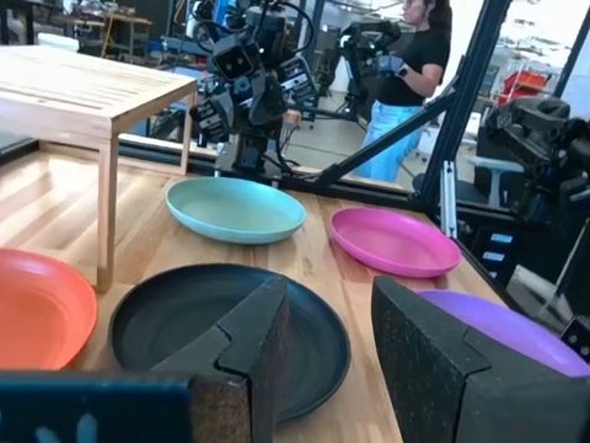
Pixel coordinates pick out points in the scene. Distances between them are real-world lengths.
Measure the straight-line distance from the spot at pixel (x=284, y=211) to the spot at pixel (x=105, y=149). roughly 32.1 centimeters
Has the spot at pixel (x=401, y=391) got more than 20 centimeters of space between it and the camera? Reply YES or NO. NO
Can you tell me which is farther away, the spot at pixel (x=550, y=295) or the spot at pixel (x=149, y=166)? the spot at pixel (x=550, y=295)
Check whether the distance from the camera to the spot at pixel (x=451, y=159) is below 100 centimeters. Reply YES or NO. YES
What's the difference between how far the spot at pixel (x=284, y=211) is and how far the spot at pixel (x=16, y=219) is from the camera? roughly 13.9 centimeters
Depth estimate for the spot at pixel (x=105, y=149), please. roughly 32.6 centimeters
